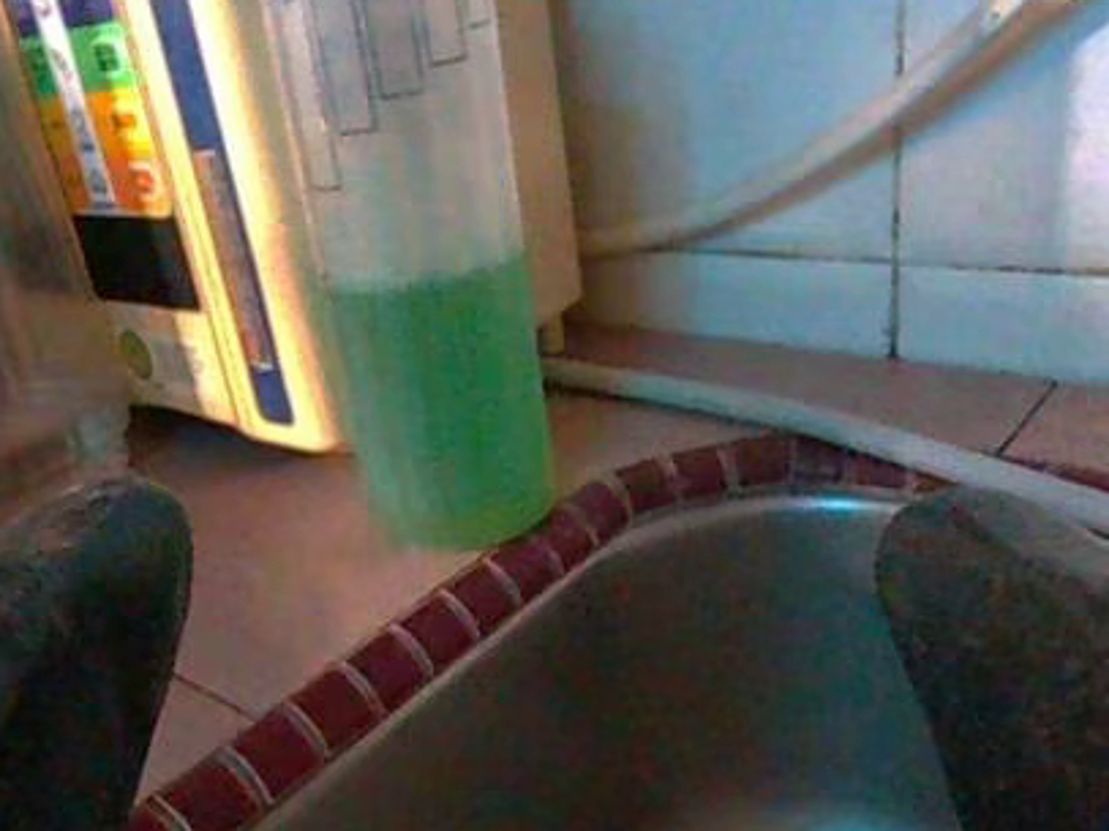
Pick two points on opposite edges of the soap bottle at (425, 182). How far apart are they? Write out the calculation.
Physical size ≈ 5.6 cm
Edges: (305, 201), (509, 170)
Apparent size = √((509 - 305)² + (201 - 170)²) = 206 px
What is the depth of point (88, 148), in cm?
37.3
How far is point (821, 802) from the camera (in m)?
0.37
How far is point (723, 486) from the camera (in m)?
0.36
